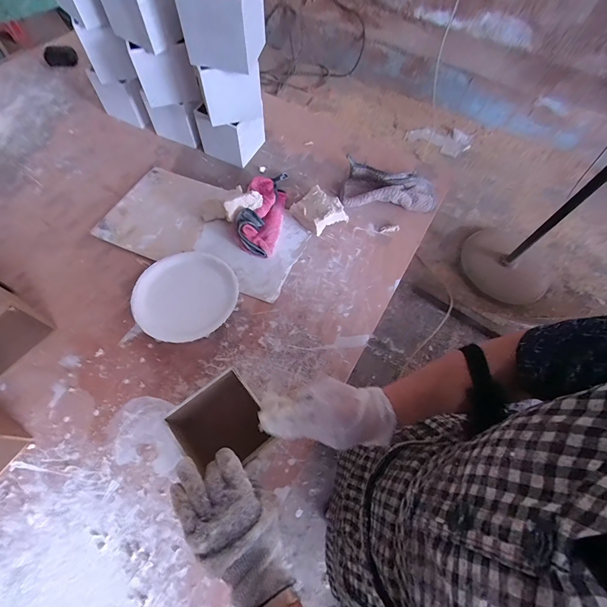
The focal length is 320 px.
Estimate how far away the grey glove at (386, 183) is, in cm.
73.7
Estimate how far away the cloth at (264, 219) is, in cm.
68.5
